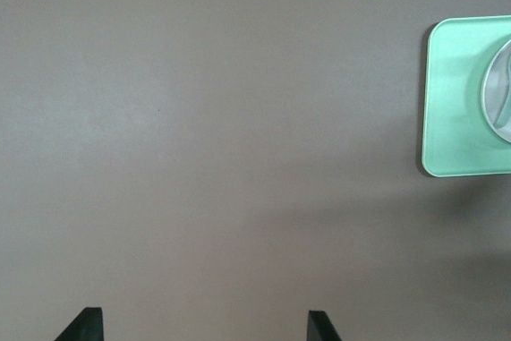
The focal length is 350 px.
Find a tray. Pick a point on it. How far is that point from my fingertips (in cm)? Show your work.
Where the fingertips would meet: pixel (205, 330), depth: about 16.4 cm
Tray: pixel (462, 146), depth: about 61.7 cm
Ahead = object depth - fingertip depth = 61.7 - 16.4 = 45.3 cm
Right of the fingertips: about 43.2 cm
Down from the fingertips: about -15.7 cm
Total distance = sqrt(ahead^2 + right^2 + down^2) = sqrt(45.3^2 + 43.2^2 + (-15.7)^2) = 64.5 cm
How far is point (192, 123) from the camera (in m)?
0.600
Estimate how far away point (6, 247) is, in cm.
63.2
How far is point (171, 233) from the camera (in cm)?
63.5
